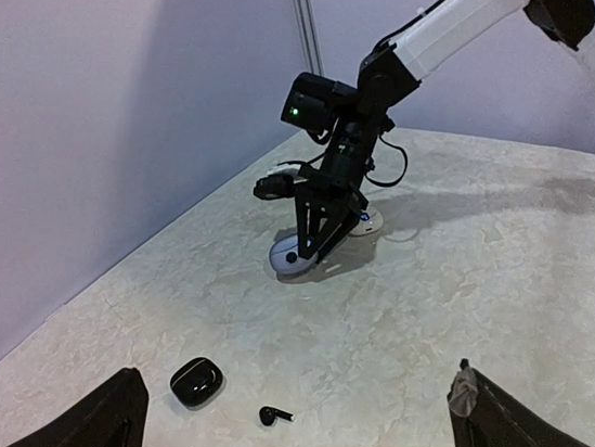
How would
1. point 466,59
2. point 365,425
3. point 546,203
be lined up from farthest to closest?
point 466,59 > point 546,203 > point 365,425

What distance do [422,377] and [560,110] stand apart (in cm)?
64.1

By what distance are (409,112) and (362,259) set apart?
1.693ft

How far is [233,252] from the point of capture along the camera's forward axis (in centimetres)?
54.1

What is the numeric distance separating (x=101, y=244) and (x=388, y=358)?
1.579 feet

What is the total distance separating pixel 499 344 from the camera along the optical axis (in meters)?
0.324

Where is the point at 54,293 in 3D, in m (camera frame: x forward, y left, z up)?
(0.502, 0.392, -0.118)

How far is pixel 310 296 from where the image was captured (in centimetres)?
44.0

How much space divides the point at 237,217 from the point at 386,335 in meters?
0.342

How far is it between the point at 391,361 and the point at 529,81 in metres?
0.640

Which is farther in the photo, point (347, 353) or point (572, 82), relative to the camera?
point (572, 82)

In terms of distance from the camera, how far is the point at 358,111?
1.340 ft

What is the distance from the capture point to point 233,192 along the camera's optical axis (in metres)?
0.698

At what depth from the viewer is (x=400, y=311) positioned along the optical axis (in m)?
0.393

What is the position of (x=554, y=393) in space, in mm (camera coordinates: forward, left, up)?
(261, -237, -161)

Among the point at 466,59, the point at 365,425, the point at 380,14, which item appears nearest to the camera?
the point at 365,425

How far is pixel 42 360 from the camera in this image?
0.406 metres

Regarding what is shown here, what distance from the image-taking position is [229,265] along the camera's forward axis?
519mm

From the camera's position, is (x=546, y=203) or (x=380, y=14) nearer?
(x=546, y=203)

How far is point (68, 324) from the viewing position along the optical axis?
1.511ft

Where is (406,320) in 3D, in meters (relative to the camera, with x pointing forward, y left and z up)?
(0.380, -0.118, -0.106)

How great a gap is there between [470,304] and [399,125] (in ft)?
1.980

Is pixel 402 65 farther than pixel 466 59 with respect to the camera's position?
No
